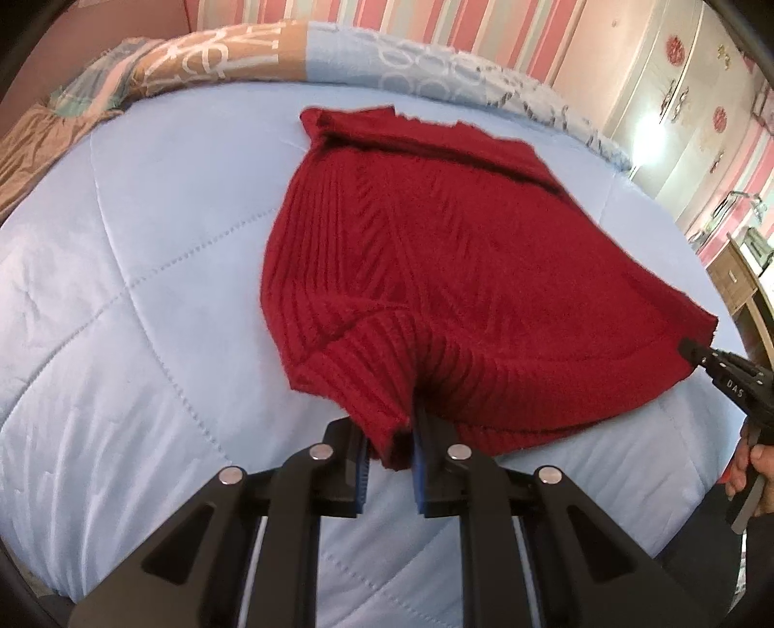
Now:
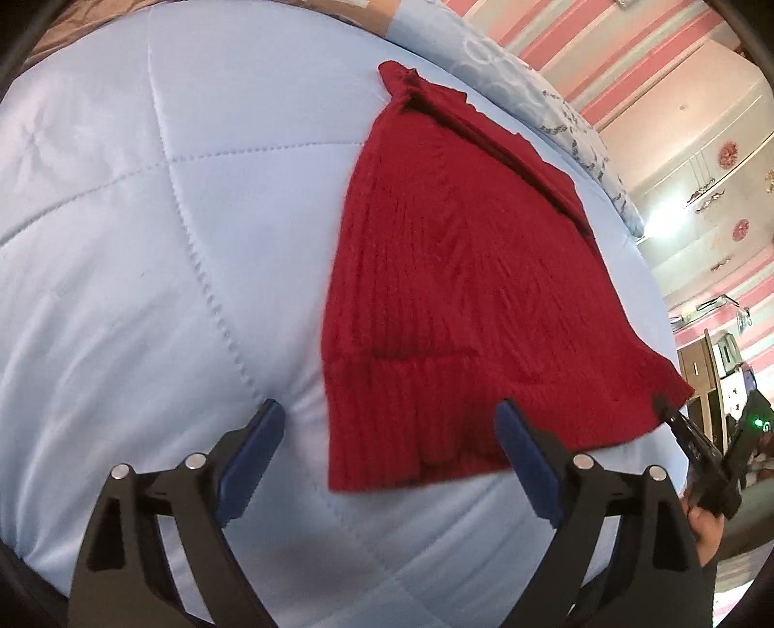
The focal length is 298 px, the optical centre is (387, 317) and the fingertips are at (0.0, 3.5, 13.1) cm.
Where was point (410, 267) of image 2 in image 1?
[324, 302]
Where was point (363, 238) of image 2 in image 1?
[277, 291]
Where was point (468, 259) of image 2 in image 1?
[394, 273]
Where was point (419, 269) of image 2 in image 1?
[335, 300]
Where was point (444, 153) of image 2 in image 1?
[367, 177]
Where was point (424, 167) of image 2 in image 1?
[341, 202]
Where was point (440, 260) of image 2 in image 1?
[359, 285]
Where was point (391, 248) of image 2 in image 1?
[302, 292]
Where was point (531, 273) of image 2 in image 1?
[481, 259]
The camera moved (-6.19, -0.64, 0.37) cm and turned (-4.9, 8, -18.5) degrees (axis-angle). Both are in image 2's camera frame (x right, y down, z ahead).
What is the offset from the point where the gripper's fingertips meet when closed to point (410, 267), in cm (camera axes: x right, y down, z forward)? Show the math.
Same point in image 1: (324, 302)
Lens distortion: small
Without the rotation = (324, 302) rotated by (4.9, -8, 18.5) degrees = (291, 248)
Shift in x = 291 - 410 = -119 px
Pixels from centre = 291 - 387 = -96 px
Depth = (focal length * move right - pixels from centre * move ahead) / shift = (298 * (-6.19) - (-96) * 0.37) / (-119) = (-1844.62 - (-35.52)) / (-119) = -1809.1 / (-119) = 15.2 cm
Right of the camera = (x - centre x) * depth / focal length = (410 - 387) * 15.2 / 298 = 1.2 cm
Down from the camera = (y - centre y) * depth / focal length = (267 - 317) * 15.2 / 298 = -2.6 cm
From the fingertips = (right, down, depth) - fingertips = (1.2, -2.6, 15.2) - (0.0, 3.5, 13.1) = (1.2, -6.1, 2.1) cm
Is that point where the fingertips would close? no
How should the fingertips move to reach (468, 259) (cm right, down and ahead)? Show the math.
Same point in image 1: (394, 273)
Lens distortion: small
Without the rotation = (394, 273) rotated by (4.9, -8, 18.5) degrees = (371, 245)
Shift in x = 371 - 468 = -97 px
Pixels from centre = 371 - 387 = -16 px
Depth = (focal length * move right - pixels from centre * move ahead) / shift = (298 * (-6.19) - (-16) * 0.37) / (-97) = (-1844.62 - (-5.92)) / (-97) = -1838.7 / (-97) = 19.0 cm
Right of the camera: about 5.3 cm
Down from the camera: about -3.8 cm
From the fingertips = (right, down, depth) - fingertips = (5.3, -3.8, 19.0) - (0.0, 3.5, 13.1) = (5.3, -7.3, 5.9) cm
Is that point where the fingertips would close? no
